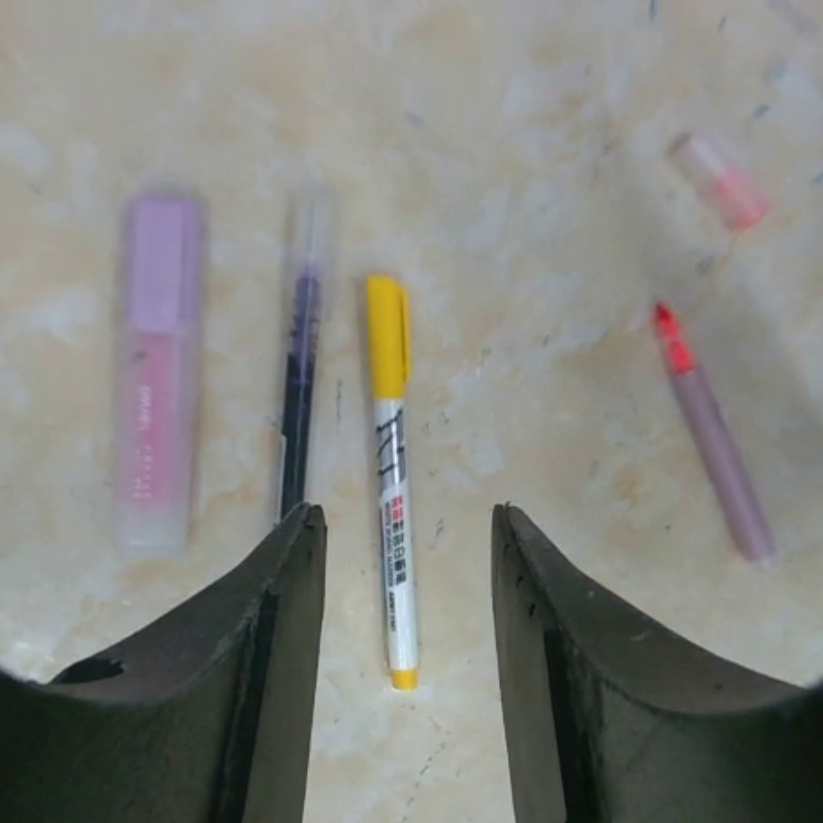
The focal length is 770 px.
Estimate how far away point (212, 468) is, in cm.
26.2
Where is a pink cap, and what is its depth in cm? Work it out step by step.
Location: (722, 182)
Edge pixels: (680, 135), (757, 223)
Apparent size = sqrt((757 - 680)^2 + (223 - 135)^2) = 117 px
Real size: about 4.4 cm
Depth = focal length * real size / apparent size = 770 * 4.4 / 117 = 29.0 cm
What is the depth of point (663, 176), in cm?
28.1
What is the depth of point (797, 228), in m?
0.29
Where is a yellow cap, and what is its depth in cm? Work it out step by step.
Location: (386, 335)
Edge pixels: (388, 276), (388, 399)
Apparent size = 399 - 276 = 123 px
Real size: about 4.1 cm
Depth = focal length * real size / apparent size = 770 * 4.1 / 123 = 25.7 cm
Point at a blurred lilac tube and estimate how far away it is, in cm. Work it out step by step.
Location: (155, 356)
Edge pixels: (150, 555), (166, 190)
Apparent size = sqrt((166 - 150)^2 + (555 - 190)^2) = 365 px
Real size: about 11.8 cm
Depth = focal length * real size / apparent size = 770 * 11.8 / 365 = 24.9 cm
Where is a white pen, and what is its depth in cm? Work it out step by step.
Location: (397, 534)
Edge pixels: (386, 274), (400, 689)
Apparent size = sqrt((400 - 386)^2 + (689 - 274)^2) = 415 px
Real size: about 14.2 cm
Depth = focal length * real size / apparent size = 770 * 14.2 / 415 = 26.3 cm
